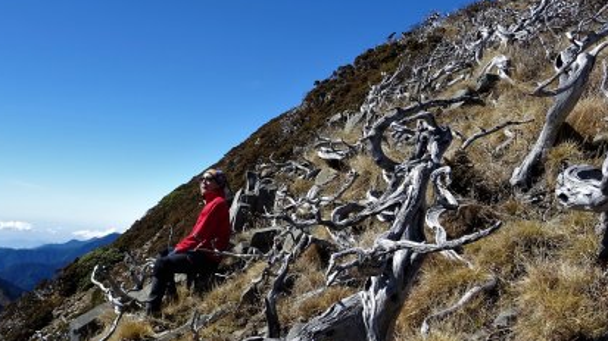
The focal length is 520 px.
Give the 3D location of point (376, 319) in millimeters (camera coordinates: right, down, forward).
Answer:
(466, 971, 3360)

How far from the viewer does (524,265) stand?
4.38m

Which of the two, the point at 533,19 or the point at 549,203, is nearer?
the point at 549,203

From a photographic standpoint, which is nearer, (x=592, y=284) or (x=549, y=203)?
(x=592, y=284)

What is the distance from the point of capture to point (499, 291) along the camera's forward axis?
431 cm

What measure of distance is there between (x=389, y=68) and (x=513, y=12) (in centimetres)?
411

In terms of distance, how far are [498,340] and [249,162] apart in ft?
43.2

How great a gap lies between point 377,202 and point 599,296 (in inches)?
69.6

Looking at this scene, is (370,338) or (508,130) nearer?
(370,338)

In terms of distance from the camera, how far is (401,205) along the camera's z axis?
4.19 meters

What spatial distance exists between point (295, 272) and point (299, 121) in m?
12.3

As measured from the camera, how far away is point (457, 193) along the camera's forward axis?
20.3 ft

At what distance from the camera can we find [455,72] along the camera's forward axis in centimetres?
1275

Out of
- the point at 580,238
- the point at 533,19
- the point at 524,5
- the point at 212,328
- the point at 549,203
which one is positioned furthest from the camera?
the point at 524,5

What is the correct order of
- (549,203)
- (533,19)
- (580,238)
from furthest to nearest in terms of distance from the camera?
(533,19)
(549,203)
(580,238)

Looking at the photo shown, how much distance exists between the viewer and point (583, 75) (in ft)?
18.9

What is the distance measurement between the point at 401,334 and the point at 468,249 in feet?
4.00

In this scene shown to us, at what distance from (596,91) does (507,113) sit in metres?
1.21

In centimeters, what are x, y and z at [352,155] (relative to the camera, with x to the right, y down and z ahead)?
(91, -29, 988)

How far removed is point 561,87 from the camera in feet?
18.3

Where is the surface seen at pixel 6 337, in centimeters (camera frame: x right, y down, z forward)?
(-780, 438, 1312)

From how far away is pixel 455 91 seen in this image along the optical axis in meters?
10.2

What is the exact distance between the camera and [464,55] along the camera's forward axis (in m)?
13.6
